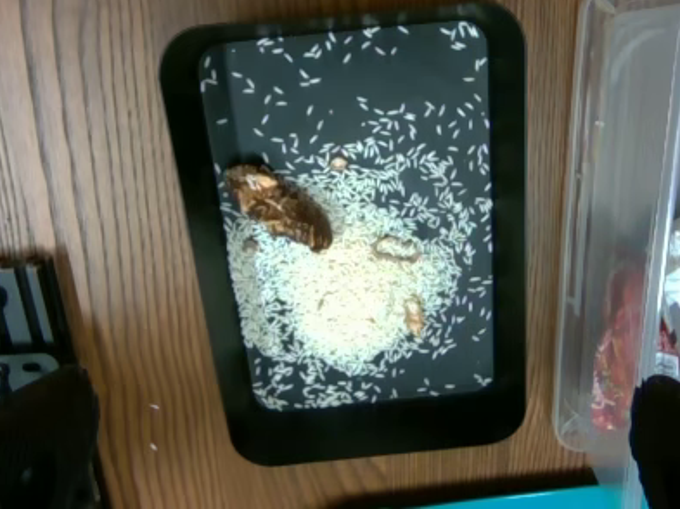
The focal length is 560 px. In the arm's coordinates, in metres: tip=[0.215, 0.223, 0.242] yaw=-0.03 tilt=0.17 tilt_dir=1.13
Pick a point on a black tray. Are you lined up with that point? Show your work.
Black tray: at (474, 414)
Spot straight below the gripper: (339, 132)
Error right in the picture ≈ 0.095 m
Error up in the picture ≈ -0.200 m
Picture right, in the arm's axes = (cos(yaw), sin(yaw)) = (cos(-0.03), sin(-0.03)) = (1.000, -0.030)
Picture up, in the arm's axes = (-sin(yaw), cos(yaw)) = (0.030, 1.000)
Move = error right × picture right + error up × picture up = 0.095 × (1.000, -0.030) + (-0.200) × (0.030, 1.000) = (0.089, -0.203) m
Target = tip + move = (0.215, 0.223) + (0.089, -0.203) = (0.304, 0.020) m
Distance to move = √(0.089² + (-0.203)²) = 0.222 m
Lined up (within 0.02 m)? 0.222 ≥ 0.02, so no
